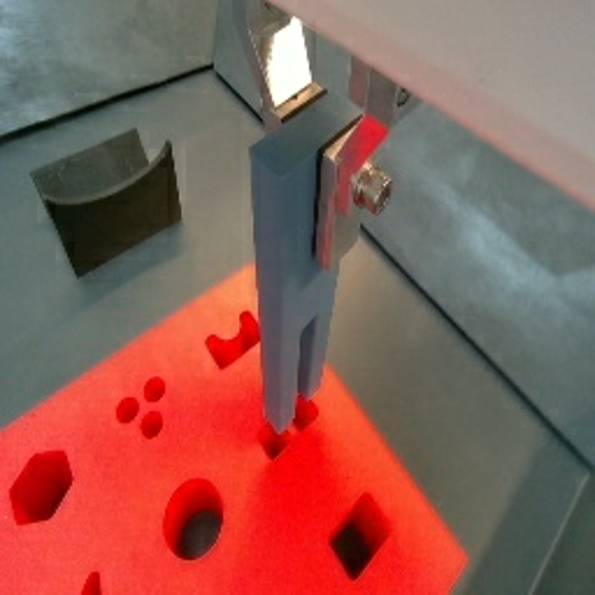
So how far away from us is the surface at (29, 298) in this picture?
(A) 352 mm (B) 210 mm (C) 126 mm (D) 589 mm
(A)
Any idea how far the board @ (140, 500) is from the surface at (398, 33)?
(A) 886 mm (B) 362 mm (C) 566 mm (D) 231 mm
(D)
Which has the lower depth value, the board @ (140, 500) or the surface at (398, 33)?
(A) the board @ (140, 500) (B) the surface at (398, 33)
(B)
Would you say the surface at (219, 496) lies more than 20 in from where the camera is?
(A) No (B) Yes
(A)
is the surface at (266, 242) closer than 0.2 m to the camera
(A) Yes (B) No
(A)
